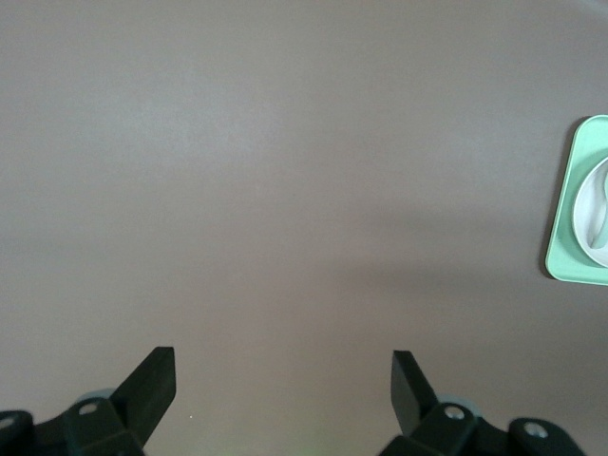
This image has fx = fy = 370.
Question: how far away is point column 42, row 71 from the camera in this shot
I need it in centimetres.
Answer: 56.3 centimetres

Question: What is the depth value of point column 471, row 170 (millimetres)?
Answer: 586 millimetres

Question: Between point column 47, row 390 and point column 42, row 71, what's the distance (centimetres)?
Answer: 54.4 centimetres

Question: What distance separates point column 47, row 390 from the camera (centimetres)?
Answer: 65.6 centimetres

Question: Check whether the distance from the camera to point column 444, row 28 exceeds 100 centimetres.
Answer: no

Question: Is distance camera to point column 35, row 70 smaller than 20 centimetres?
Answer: no

